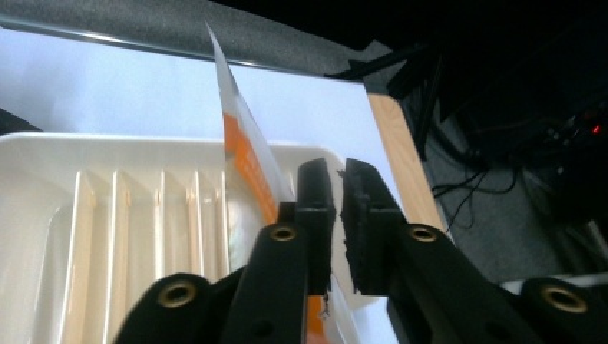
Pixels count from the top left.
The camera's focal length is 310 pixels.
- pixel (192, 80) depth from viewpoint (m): 0.344
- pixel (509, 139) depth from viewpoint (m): 1.235
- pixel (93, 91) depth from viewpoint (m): 0.297
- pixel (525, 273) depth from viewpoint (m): 1.288
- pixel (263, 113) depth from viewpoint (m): 0.360
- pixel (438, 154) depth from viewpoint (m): 1.411
